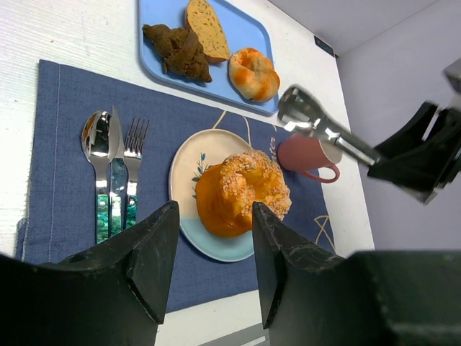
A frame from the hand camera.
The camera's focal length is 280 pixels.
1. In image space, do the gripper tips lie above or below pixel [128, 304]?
The gripper tips appear above pixel [128, 304] in the camera image.
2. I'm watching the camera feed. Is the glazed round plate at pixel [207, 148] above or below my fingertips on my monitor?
The glazed round plate at pixel [207, 148] appears above the fingertips in the 2D image.
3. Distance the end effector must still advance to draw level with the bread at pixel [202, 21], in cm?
Around 42.4 cm forward.
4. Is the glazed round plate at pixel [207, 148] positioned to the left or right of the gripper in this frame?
left
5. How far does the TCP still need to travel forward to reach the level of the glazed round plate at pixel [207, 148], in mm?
Still 234 mm.
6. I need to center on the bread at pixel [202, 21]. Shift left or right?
Going by the photo, left.
